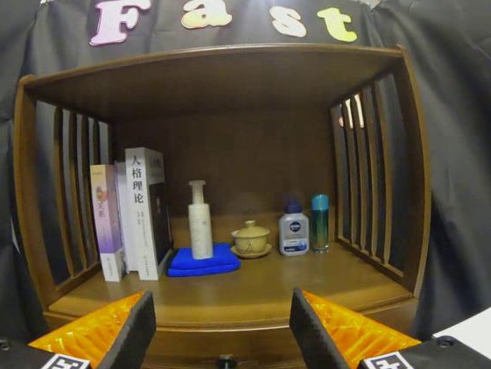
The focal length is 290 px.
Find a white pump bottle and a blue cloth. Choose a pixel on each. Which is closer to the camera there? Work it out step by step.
White pump bottle: at (198, 209), depth ≈ 55.6 cm
Blue cloth: at (221, 264), depth ≈ 50.0 cm
Compare the depths: 50.0 < 55.6
Closer: blue cloth
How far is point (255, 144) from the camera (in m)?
0.652
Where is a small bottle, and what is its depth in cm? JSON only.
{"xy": [319, 224], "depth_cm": 55.9}
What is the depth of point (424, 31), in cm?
92.9
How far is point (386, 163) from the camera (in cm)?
39.4
